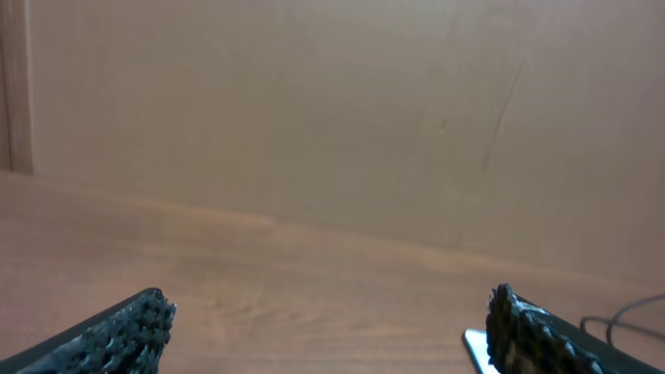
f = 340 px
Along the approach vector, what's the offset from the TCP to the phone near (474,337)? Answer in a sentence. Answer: The forward distance from the fingertips along the approach axis to the phone near (474,337) is 0.225 m.
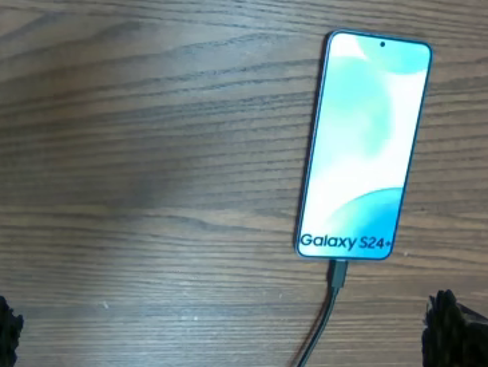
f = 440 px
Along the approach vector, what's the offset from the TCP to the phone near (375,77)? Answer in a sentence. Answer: The forward distance from the fingertips along the approach axis to the phone near (375,77) is 0.216 m.
